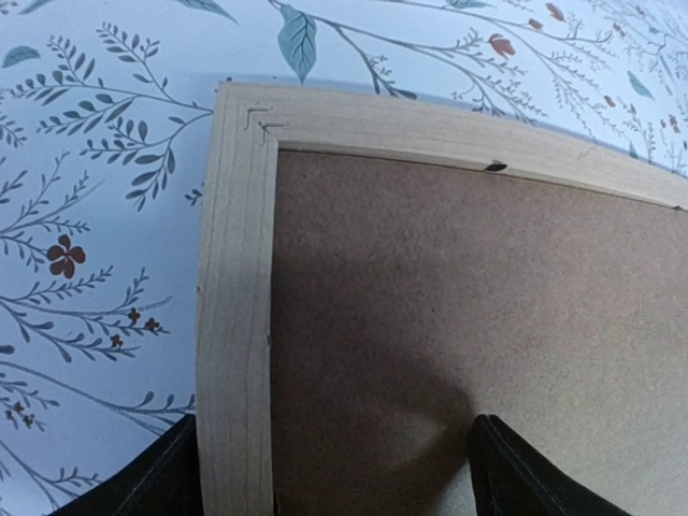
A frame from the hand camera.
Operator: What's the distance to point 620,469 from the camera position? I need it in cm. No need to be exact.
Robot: 12 centimetres
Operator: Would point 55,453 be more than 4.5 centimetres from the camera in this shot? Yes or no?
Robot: Yes
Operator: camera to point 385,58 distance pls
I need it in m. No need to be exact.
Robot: 0.13 metres
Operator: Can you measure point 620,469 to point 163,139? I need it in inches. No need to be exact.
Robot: 9 inches
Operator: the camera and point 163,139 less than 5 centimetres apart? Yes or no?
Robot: No
